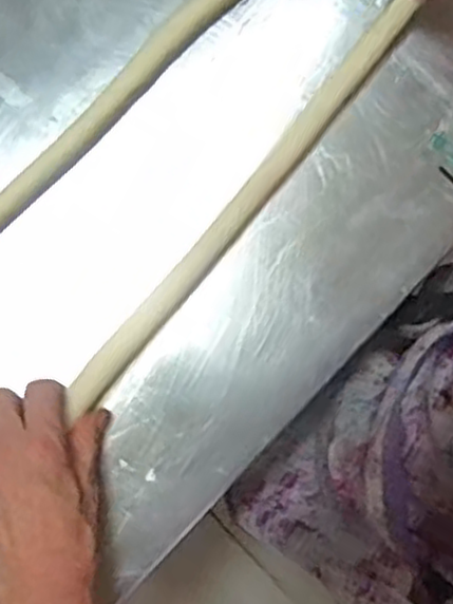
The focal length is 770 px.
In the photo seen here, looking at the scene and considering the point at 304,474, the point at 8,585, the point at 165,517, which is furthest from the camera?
the point at 304,474

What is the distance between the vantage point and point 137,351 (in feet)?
1.63

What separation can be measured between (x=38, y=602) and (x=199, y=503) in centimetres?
13.9

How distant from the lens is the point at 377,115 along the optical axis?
1.773 ft

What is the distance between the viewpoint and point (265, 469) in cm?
73.8

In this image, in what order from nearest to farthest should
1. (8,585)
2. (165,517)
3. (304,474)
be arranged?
(8,585) < (165,517) < (304,474)

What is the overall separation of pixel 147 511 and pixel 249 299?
0.15 m

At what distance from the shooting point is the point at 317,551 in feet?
1.78

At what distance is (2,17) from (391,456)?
390mm

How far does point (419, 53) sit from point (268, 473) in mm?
393

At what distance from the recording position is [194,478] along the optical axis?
494 millimetres

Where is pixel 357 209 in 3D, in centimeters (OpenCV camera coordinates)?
(8.8, -6.3, 53.1)

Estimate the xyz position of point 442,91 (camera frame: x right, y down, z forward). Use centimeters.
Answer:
(15.0, -14.7, 54.7)

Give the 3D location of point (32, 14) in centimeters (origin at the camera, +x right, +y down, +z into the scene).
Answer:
(-13.7, -20.4, 52.9)

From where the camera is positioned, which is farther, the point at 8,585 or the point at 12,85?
the point at 12,85

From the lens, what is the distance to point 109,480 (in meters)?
0.49

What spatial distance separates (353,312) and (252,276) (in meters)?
0.07

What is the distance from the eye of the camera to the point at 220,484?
0.49m

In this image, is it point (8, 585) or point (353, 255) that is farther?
point (353, 255)

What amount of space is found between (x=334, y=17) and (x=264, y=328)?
228 millimetres

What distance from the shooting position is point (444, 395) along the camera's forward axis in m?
0.43

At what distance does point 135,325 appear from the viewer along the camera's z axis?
1.623 ft

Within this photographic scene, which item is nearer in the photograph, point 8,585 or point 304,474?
point 8,585
